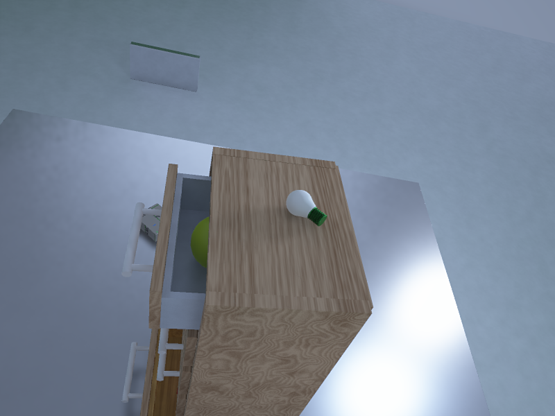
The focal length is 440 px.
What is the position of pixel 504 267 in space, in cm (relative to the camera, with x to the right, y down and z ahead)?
(125.6, 32.8, 242.6)

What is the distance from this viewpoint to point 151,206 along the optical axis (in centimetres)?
111.1

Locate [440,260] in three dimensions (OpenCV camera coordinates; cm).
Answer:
(46.3, 14.8, 124.3)

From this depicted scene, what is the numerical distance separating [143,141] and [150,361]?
0.741m

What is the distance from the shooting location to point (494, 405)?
1836 millimetres

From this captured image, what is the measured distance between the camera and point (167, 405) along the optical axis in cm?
80.5

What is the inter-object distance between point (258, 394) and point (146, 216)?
24.25 inches

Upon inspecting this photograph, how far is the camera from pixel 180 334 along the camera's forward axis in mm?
892

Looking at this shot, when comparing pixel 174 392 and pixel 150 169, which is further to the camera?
pixel 150 169

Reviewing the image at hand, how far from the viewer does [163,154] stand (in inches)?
51.07

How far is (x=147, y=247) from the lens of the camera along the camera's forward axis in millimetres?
1057

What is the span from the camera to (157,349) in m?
0.810

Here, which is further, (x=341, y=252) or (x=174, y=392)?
(x=174, y=392)

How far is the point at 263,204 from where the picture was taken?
1.761ft

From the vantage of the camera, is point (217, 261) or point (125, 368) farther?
point (125, 368)

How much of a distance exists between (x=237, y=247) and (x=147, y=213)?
0.149 metres

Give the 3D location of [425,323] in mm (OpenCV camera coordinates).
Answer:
(365, 284, 1080)

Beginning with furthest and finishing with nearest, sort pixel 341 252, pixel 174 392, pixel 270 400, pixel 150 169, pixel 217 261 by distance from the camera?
pixel 150 169 → pixel 174 392 → pixel 270 400 → pixel 341 252 → pixel 217 261

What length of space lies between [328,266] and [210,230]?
0.452 feet

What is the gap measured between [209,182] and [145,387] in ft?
1.301

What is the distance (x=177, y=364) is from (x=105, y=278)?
266 millimetres

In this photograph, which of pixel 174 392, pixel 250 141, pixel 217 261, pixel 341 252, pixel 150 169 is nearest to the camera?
pixel 217 261

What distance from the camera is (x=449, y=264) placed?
2348 millimetres
